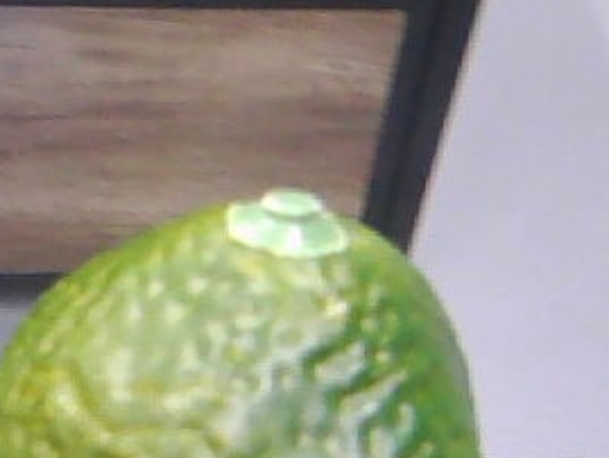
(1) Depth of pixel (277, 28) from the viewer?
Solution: 112.1 cm
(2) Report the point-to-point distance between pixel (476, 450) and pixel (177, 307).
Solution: 3.4 cm
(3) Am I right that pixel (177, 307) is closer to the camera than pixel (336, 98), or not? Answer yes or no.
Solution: yes
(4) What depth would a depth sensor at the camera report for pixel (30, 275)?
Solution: 138.1 cm
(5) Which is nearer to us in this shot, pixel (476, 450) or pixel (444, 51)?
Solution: pixel (476, 450)
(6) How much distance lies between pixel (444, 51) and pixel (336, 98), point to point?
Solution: 12.1 cm
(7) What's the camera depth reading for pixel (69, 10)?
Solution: 107.8 cm
